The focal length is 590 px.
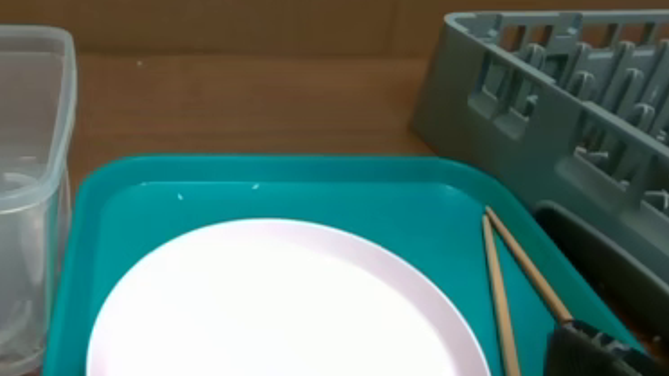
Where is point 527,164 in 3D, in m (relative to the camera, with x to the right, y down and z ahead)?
(0.135, -0.018, 0.430)

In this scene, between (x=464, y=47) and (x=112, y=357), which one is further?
(x=464, y=47)

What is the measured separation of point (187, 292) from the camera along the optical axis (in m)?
0.310

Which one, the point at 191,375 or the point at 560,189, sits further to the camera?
the point at 560,189

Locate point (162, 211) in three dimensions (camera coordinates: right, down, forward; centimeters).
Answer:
(-11.2, 1.5, 37.3)

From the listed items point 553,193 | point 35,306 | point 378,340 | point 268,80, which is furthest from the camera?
point 268,80

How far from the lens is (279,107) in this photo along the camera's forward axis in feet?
1.740

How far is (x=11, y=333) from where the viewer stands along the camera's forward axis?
0.252 m

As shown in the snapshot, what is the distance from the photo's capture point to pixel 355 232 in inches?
15.46

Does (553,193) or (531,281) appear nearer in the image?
(531,281)

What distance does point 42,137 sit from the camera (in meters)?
0.372

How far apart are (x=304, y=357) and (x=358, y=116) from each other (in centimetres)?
28.9

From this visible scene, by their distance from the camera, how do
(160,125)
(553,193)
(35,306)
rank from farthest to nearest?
(160,125)
(553,193)
(35,306)

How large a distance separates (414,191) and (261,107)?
0.166 meters

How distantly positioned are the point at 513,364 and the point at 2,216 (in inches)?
10.10

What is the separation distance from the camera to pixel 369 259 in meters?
0.347

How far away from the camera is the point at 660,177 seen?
1.177 feet

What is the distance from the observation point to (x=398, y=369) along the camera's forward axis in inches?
11.92

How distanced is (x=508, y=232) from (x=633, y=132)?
0.338 feet

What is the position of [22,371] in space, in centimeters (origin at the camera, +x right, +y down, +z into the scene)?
(-14.5, 8.5, 26.3)

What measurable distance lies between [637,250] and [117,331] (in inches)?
11.66

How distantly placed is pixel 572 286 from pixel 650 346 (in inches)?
1.97

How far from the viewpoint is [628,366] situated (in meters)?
0.083
